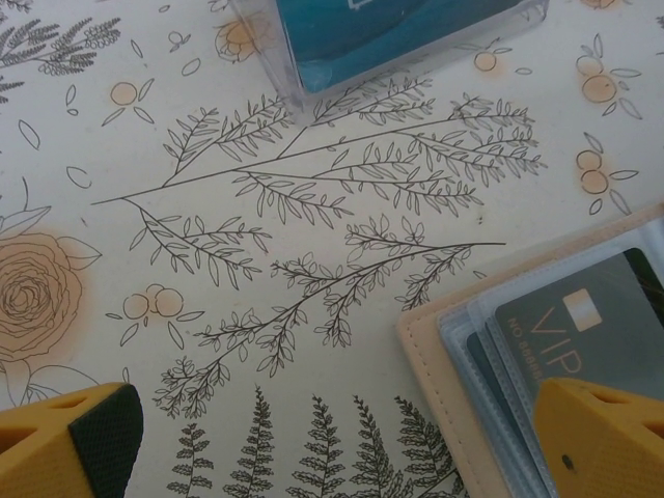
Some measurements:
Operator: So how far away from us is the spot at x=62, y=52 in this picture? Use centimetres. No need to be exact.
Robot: 15 centimetres.
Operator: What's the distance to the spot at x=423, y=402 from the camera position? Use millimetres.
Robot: 127 millimetres.
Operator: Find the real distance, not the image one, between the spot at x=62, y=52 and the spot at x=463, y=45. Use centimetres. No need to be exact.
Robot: 15 centimetres.
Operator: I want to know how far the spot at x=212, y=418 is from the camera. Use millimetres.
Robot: 125 millimetres.
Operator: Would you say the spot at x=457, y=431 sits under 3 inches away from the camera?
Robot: No.
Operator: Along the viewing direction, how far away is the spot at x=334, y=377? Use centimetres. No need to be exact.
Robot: 13 centimetres.
